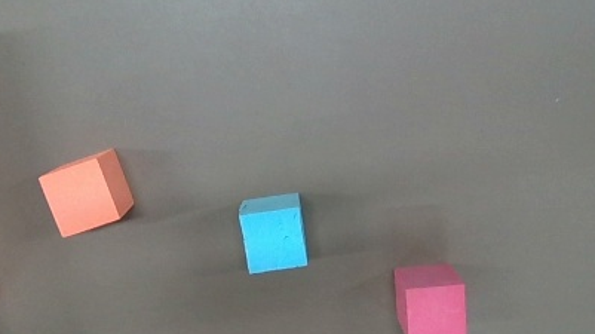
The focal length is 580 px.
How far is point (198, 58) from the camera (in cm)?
57.4
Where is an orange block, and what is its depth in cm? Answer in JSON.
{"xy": [88, 193], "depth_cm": 53.9}
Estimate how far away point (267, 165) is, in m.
0.597
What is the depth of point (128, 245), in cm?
61.3
